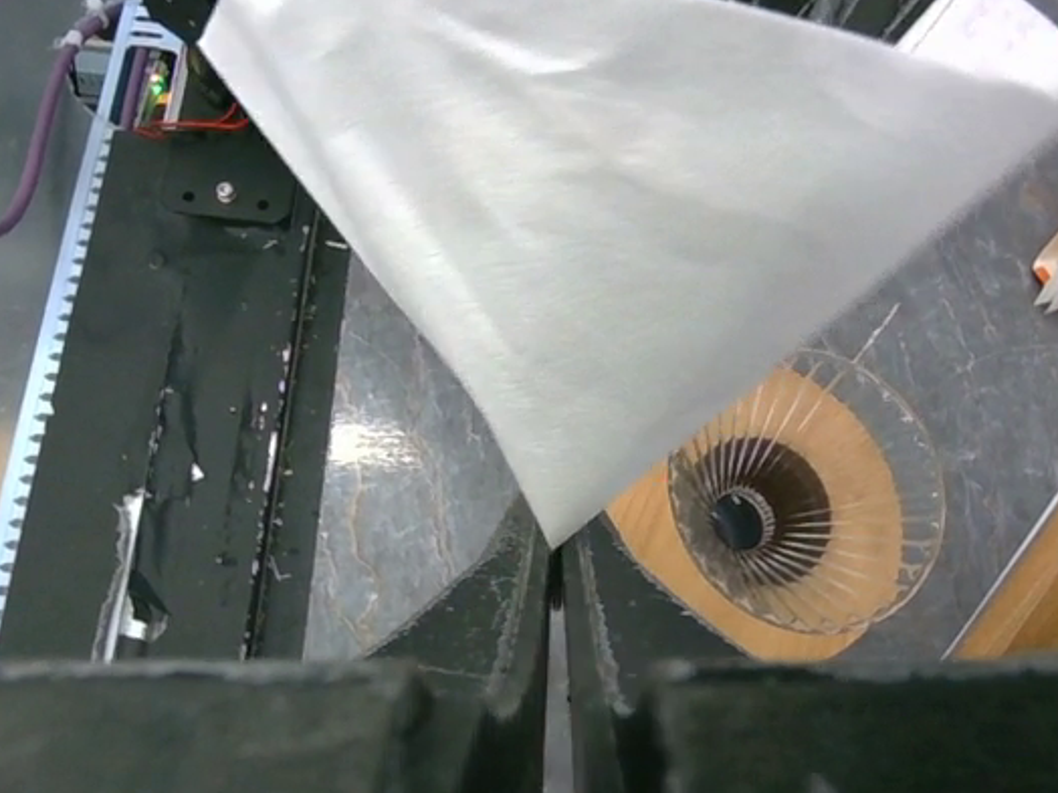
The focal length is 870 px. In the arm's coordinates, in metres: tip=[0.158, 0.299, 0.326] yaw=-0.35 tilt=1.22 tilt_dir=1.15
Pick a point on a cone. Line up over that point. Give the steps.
Cone: pixel (624, 180)
Going straight down, the gripper lands at: (556, 506)
Error right in the image ≈ -0.005 m (measured parallel to the ground, though from here the point appears right of the landing spot)
Error up in the image ≈ 0.015 m
Image right, in the arm's axes = (cos(yaw), sin(yaw)) = (cos(-0.35), sin(-0.35)) = (0.939, -0.343)
Image up, in the arm's axes = (-sin(yaw), cos(yaw)) = (0.343, 0.939)
Move = error right × image right + error up × image up = -0.005 × (0.939, -0.343) + 0.015 × (0.343, 0.939) = (0.000, 0.016) m
Goal = tip + move = (0.158, 0.299) + (0.000, 0.016) = (0.158, 0.315) m
Distance to move = √(0.000² + 0.016²) = 0.016 m
Lined up to begin with (within 0.02 m)? 0.016 < 0.02, so yes
